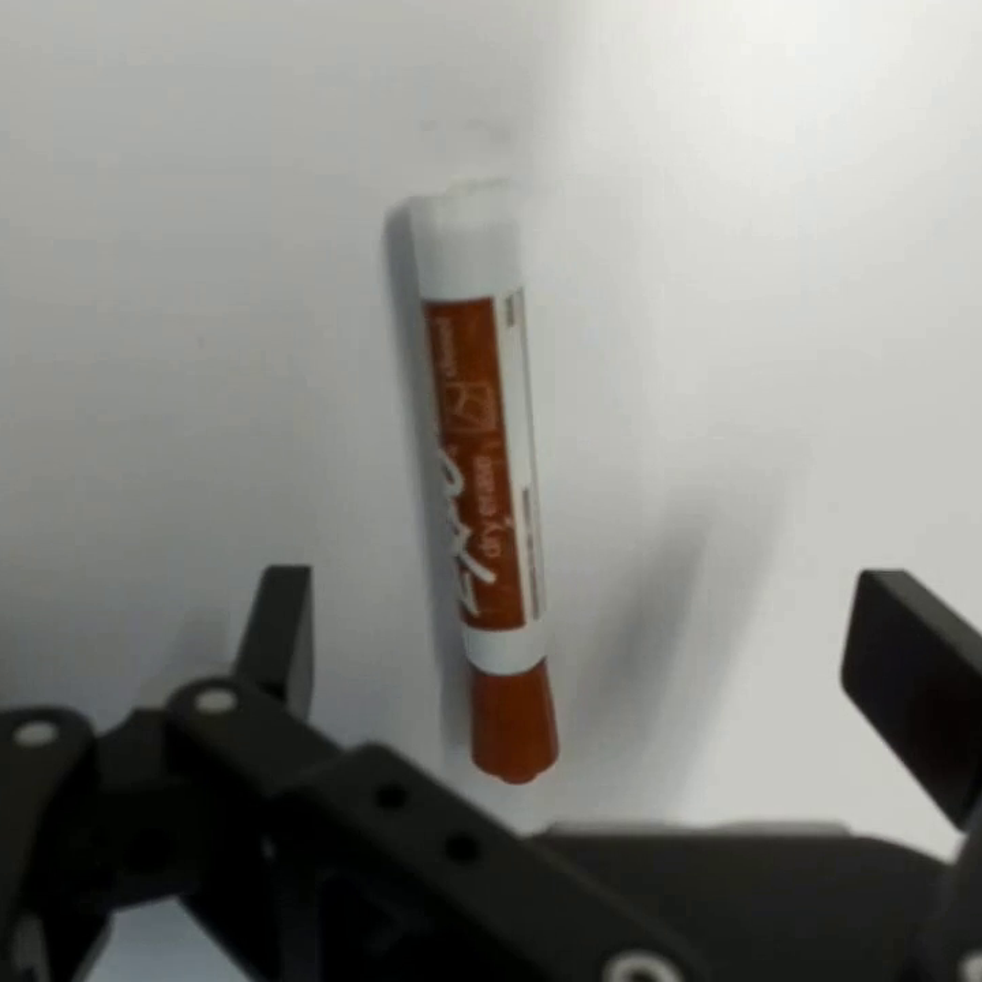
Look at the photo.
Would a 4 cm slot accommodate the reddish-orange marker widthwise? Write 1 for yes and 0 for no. 1
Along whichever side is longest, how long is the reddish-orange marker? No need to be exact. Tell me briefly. That's around 12 cm.
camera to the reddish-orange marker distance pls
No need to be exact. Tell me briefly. It's 18 cm away.
